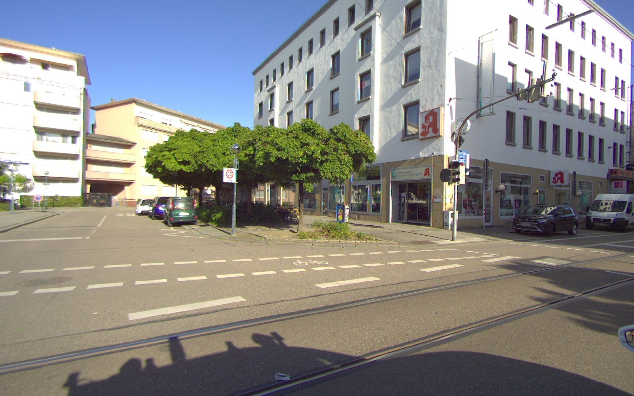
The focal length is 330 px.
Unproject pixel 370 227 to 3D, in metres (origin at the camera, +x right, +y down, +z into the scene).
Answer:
(2.64, 1.34, 16.83)

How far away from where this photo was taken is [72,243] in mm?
10339

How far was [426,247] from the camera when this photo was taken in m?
11.4

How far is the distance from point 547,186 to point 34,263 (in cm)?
2905

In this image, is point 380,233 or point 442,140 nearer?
point 380,233

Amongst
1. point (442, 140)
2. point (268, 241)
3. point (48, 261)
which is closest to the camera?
point (48, 261)

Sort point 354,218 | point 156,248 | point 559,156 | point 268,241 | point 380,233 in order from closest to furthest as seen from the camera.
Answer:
point 156,248 → point 268,241 → point 380,233 → point 354,218 → point 559,156

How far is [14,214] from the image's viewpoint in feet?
73.3

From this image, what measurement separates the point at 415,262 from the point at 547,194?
2190 centimetres

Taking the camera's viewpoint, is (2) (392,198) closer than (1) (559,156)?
Yes

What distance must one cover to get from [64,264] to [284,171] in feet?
28.3

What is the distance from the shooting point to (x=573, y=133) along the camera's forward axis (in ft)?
87.1

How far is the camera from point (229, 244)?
1127cm

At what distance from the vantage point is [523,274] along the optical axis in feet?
23.1

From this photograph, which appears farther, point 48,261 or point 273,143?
point 273,143

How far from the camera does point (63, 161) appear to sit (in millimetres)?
40201

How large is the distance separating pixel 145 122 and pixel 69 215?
1197 inches

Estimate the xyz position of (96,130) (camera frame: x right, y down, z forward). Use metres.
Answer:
(-36.49, -11.00, 53.16)

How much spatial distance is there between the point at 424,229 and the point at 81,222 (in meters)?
19.2

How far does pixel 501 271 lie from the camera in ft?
23.1

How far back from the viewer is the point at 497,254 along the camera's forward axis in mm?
9508

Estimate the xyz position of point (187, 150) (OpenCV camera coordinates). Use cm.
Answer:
(-740, -270, 1819)

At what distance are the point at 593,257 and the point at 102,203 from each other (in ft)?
167
